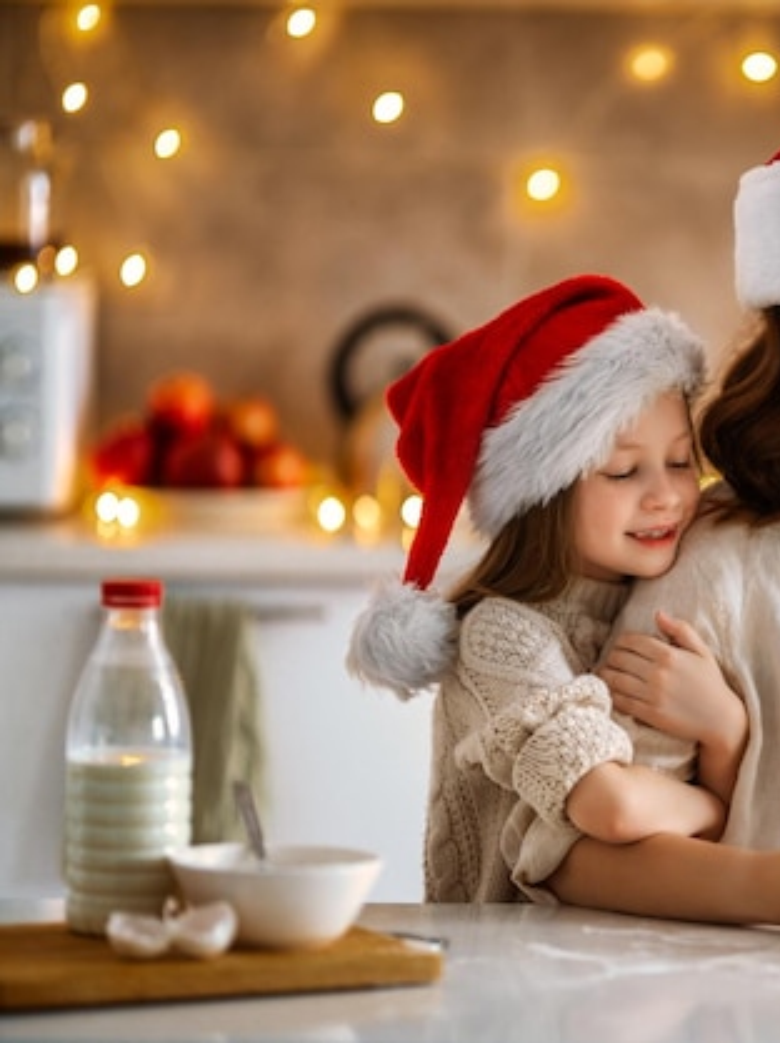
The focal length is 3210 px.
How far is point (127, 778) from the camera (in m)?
2.294
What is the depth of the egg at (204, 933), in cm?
221.5
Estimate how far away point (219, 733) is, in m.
4.423
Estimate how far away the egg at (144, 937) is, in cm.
221.5
